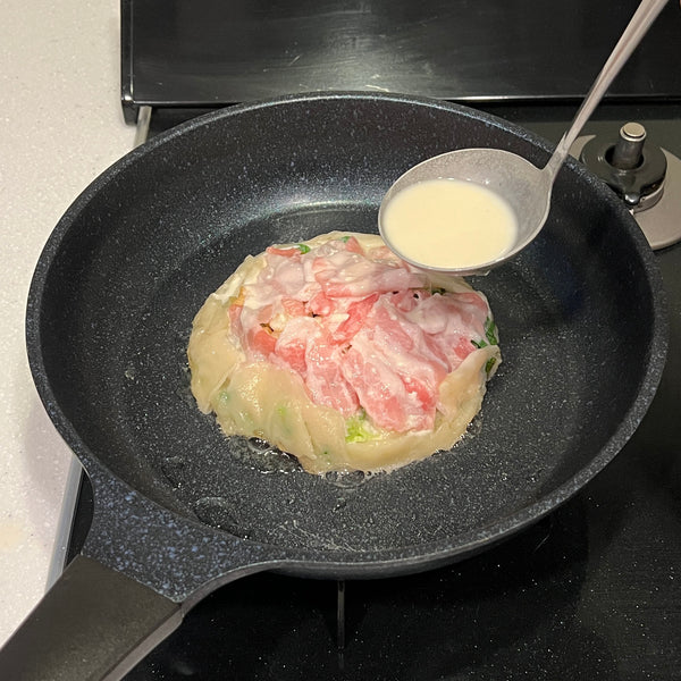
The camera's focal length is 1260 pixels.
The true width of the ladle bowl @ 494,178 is seventy-four millimetres.
